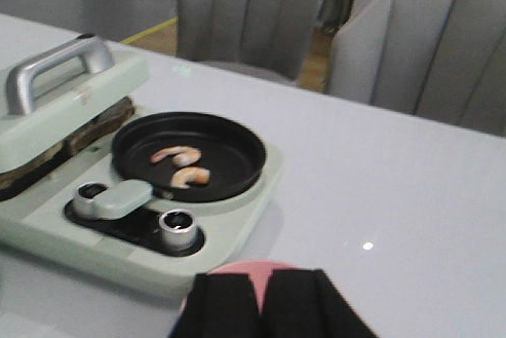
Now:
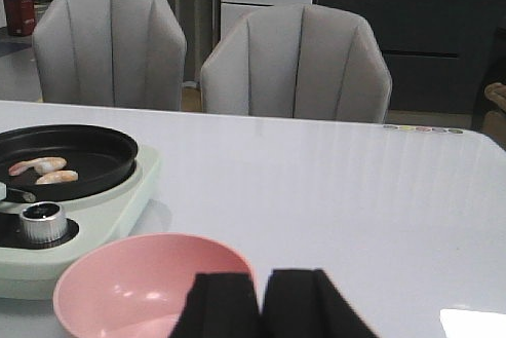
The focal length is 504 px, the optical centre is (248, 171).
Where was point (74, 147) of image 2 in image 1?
[209, 136]
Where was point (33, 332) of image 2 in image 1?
[156, 321]
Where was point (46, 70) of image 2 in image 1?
[185, 6]
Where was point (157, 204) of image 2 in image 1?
[273, 206]
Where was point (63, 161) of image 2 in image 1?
[198, 155]
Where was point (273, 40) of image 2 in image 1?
[418, 14]
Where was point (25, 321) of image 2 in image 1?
[150, 307]
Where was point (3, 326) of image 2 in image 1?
[133, 309]
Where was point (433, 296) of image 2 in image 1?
out of view
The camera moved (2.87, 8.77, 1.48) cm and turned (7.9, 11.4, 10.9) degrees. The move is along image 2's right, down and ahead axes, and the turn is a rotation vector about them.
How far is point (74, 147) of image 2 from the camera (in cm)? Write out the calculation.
In image 1: (209, 136)
Lens distortion: small
Corrected for the turn = (209, 136) rotated by (-7.9, -11.4, -10.9) degrees = (106, 224)
Shift in y = 224 - 147 = 77 px
Pixels from centre = 224 - 171 = 53 px
Depth = (focal length * move down - pixels from centre * move ahead) / shift = (504 * 8.77 - 53 * 1.48) / 77 = (4420.08 - 78.44) / 77 = 4341.64 / 77 = 56.4 cm
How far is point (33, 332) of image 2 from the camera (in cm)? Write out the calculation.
In image 1: (156, 321)
Lens distortion: small
Corrected for the turn = (156, 321) rotated by (-7.9, -11.4, -10.9) degrees = (80, 438)
Shift in y = 438 - 332 = 106 px
Pixels from centre = 438 - 171 = 267 px
Depth = (focal length * move down - pixels from centre * move ahead) / shift = (504 * 8.77 - 267 * 1.48) / 106 = (4420.08 - 395.16) / 106 = 4024.92 / 106 = 38.0 cm
